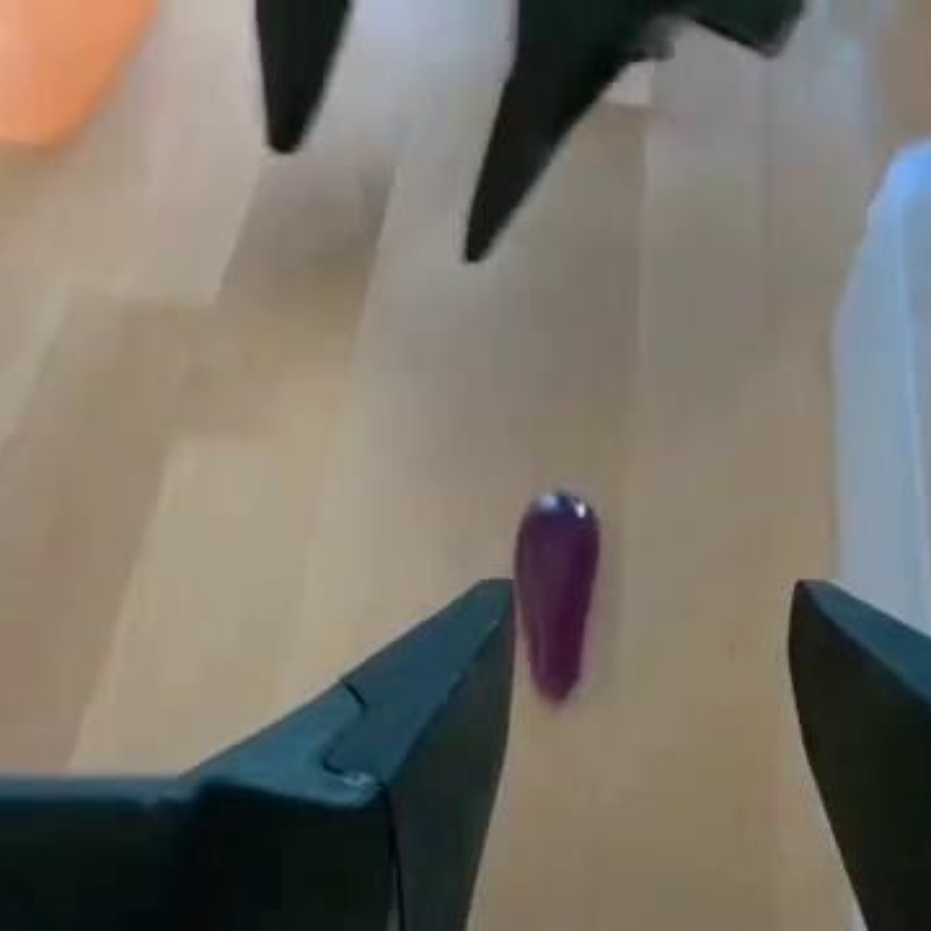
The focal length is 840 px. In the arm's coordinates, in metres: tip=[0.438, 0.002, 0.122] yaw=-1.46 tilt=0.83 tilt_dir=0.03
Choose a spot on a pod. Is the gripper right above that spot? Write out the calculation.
Pod: pixel (557, 593)
Spot straight below the gripper: (576, 771)
Offset right in the image ≈ -0.006 m
Offset up in the image ≈ 0.043 m
Image right, in the arm's axes = (cos(yaw), sin(yaw)) = (cos(-1.46), sin(-1.46)) = (0.111, -0.994)
Image up, in the arm's axes = (-sin(yaw), cos(yaw)) = (0.994, 0.111)
Move = offset right · image right + offset up · image up = -0.006 · (0.111, -0.994) + 0.043 · (0.994, 0.111) = (0.042, 0.011) m
Target = tip + move = (0.438, 0.002) + (0.042, 0.011) = (0.480, 0.013) m
Distance to move = √(0.042² + 0.011²) = 0.043 m
Lined up (within 0.02 m)? 0.043 ≥ 0.02, so no
